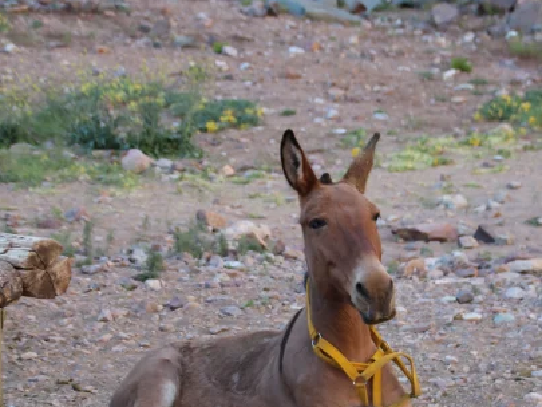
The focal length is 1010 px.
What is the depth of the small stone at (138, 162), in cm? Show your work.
Edges: (120, 160), (153, 160)
Real span ≈ 34.6 cm
Span in pixels = 153 − 120 = 33 px
Distance = focal length × real span ÷ span in pixels = 1010 × 34.6 ÷ 33 = 1059.0 cm
